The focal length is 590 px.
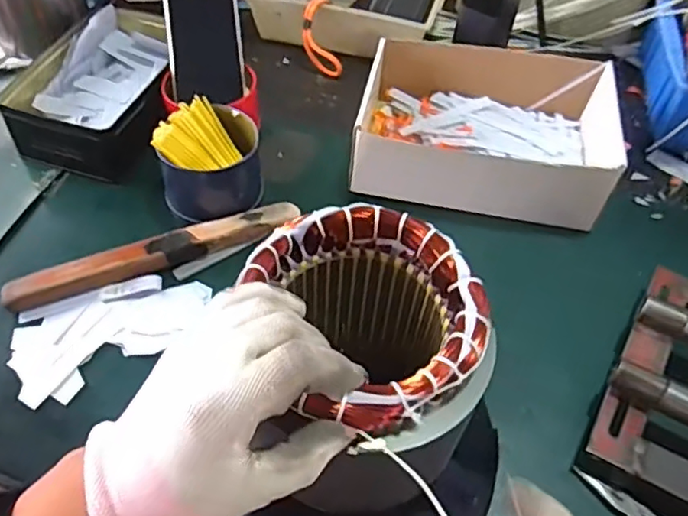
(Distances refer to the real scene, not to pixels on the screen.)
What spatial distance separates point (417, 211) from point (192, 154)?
23.7cm

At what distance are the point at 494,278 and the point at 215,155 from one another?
0.294 meters

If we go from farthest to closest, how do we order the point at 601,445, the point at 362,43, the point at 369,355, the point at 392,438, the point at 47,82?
the point at 362,43 → the point at 47,82 → the point at 601,445 → the point at 369,355 → the point at 392,438

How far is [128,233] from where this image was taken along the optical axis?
0.593 m

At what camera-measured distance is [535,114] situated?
705 millimetres

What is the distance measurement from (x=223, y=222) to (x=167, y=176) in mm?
70

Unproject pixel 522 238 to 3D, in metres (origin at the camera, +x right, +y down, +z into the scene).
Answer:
(0.175, -0.019, 0.614)

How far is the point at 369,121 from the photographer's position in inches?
27.30

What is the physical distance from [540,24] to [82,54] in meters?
0.576

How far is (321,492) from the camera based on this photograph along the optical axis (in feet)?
1.298

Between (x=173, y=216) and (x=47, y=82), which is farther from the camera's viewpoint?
(x=47, y=82)

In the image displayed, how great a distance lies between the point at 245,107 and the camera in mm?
633

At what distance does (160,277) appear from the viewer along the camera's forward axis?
21.07 inches

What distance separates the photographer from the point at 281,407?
0.260 meters

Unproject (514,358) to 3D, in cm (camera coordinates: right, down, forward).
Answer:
(14.4, 8.7, 52.7)

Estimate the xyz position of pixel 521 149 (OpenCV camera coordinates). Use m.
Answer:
(0.185, -0.114, 0.657)

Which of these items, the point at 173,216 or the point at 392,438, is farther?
the point at 173,216

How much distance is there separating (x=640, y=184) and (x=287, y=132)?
38.4 centimetres

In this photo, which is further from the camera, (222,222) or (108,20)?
(108,20)

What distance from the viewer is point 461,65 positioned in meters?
0.701

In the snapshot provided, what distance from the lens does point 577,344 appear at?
21.02 inches

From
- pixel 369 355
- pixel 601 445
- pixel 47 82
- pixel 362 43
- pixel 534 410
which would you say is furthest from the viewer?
pixel 362 43

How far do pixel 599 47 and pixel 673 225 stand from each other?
30.4 centimetres
